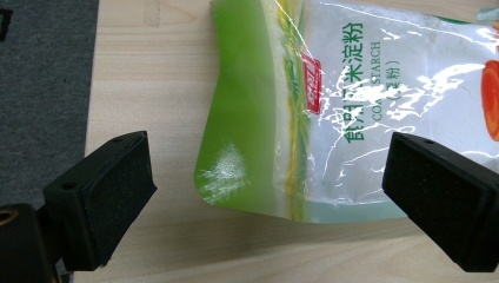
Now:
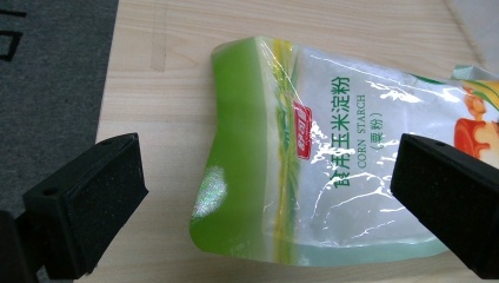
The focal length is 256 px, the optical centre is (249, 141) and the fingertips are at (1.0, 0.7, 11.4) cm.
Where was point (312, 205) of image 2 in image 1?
[323, 162]
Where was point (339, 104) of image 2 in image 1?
[351, 54]
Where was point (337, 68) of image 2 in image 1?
[348, 14]
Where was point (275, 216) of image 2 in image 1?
[286, 170]
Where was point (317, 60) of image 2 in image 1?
[326, 6]
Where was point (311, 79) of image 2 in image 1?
[320, 28]
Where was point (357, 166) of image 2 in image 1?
[371, 119]
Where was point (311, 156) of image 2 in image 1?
[321, 110]
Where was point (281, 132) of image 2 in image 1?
[289, 83]
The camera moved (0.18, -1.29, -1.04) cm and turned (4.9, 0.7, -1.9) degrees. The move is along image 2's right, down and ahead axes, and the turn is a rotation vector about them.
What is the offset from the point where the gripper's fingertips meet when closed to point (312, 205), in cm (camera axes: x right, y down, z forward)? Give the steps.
Match in image 1: (323, 162)
Lens distortion: small
Corrected for the turn = (323, 162) rotated by (-4.9, -0.7, 1.9) degrees = (319, 187)
Parallax in y = 187 − 205 = -18 px
Pixels from centre = 187 − 141 = 46 px
Depth = (focal length × move down − pixels from centre × move ahead) / parallax = (256 × (-1.29) − 46 × (-1.04)) / (-18) = (-330.24 − (-47.84)) / (-18) = -282.4 / (-18) = 15.7 cm
Right of the camera = (x − centre x) × depth / focal length = (312 − 249) × 15.7 / 256 = 3.9 cm
Down from the camera = (y − centre y) × depth / focal length = (205 − 141) × 15.7 / 256 = 3.9 cm
From the fingertips = (right, down, depth) − fingertips = (3.9, 3.9, 15.7) − (1.0, 0.7, 11.4) = (2.9, 3.2, 4.3) cm
Between the fingers? no
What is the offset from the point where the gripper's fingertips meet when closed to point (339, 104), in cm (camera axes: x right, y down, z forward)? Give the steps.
Match in image 1: (351, 54)
Lens distortion: small
Corrected for the turn = (351, 54) rotated by (-4.9, -0.7, 1.9) degrees = (347, 81)
Parallax in y = 81 − 104 = -23 px
Pixels from centre = 81 − 141 = -60 px
Depth = (focal length × move down − pixels from centre × move ahead) / parallax = (256 × (-1.29) − (-60) × (-1.04)) / (-23) = (-330.24 − 62.4) / (-23) = -392.64 / (-23) = 17.1 cm
Right of the camera = (x − centre x) × depth / focal length = (339 − 249) × 17.1 / 256 = 6.0 cm
Down from the camera = (y − centre y) × depth / focal length = (104 − 141) × 17.1 / 256 = -2.5 cm
From the fingertips = (right, down, depth) − fingertips = (6.0, -2.5, 17.1) − (1.0, 0.7, 11.4) = (5.0, -3.2, 5.7) cm
Between the fingers? no
